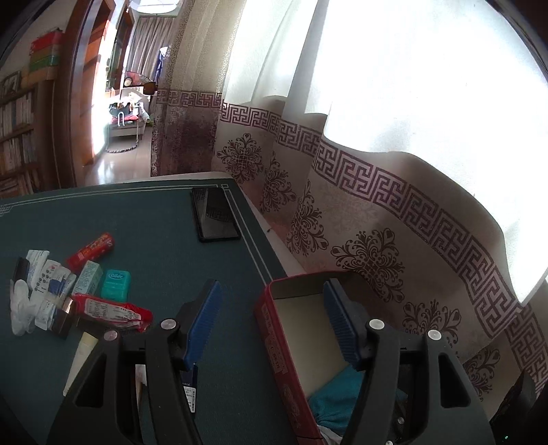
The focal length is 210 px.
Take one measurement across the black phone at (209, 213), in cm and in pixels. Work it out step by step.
Actual span ~ 7.6 cm
Endpoints: (194, 216), (231, 210)
Span in pixels = sqrt((231 - 194)**2 + (216 - 210)**2) = 37 px
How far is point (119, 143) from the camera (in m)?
2.438
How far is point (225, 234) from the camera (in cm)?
37.2
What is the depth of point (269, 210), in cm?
46.5
